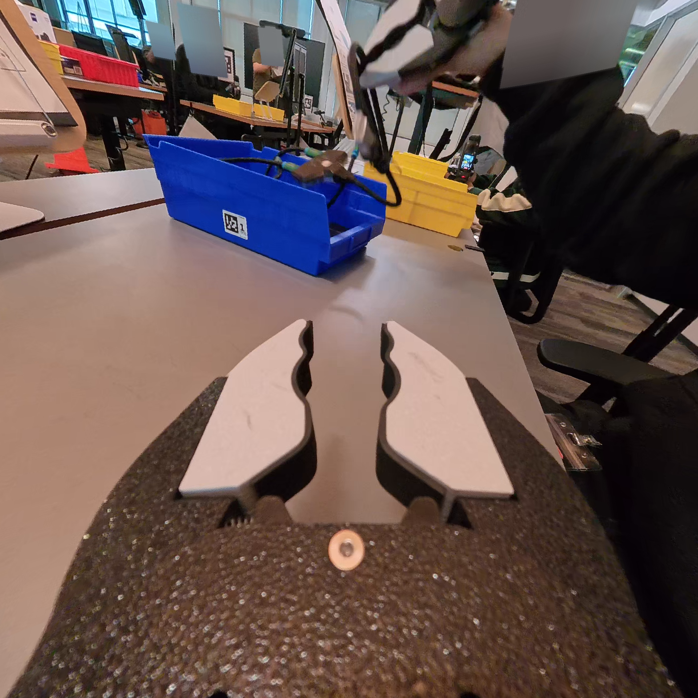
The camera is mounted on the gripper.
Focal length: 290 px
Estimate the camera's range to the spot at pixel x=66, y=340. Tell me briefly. Depth: 22.6 cm.
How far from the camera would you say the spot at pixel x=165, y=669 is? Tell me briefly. 3.8 cm, roughly.
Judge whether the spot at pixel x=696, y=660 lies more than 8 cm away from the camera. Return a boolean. True
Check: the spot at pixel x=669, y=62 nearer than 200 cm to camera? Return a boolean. False
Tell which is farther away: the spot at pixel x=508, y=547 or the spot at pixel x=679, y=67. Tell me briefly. The spot at pixel x=679, y=67 is deeper.
